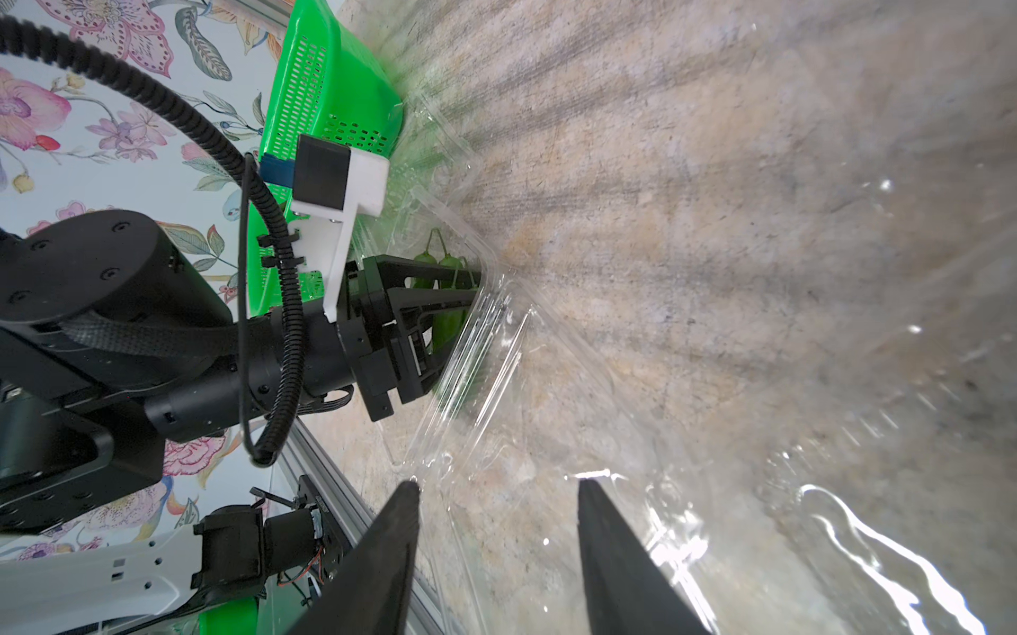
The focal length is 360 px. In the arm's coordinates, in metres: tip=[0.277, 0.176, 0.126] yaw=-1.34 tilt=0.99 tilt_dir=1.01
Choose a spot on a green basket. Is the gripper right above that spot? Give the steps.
Green basket: at (337, 100)
Where the gripper would land: (672, 448)
Gap right in the picture ~ -0.263 m
Gap up in the picture ~ 0.278 m
Picture right, in the arm's axes = (cos(yaw), sin(yaw)) = (cos(-1.34), sin(-1.34)) = (0.229, -0.973)
Picture up, in the arm's axes = (-sin(yaw), cos(yaw)) = (0.973, 0.229)
Move = gap right * picture right + gap up * picture up = -0.263 * (0.229, -0.973) + 0.278 * (0.973, 0.229) = (0.210, 0.320) m
Goal = tip + move = (0.277, 0.176) + (0.210, 0.320) = (0.487, 0.496) m
Distance to move = sqrt(0.210**2 + 0.320**2) = 0.383 m
Lined up (within 0.02 m)? 0.383 >= 0.02, so no
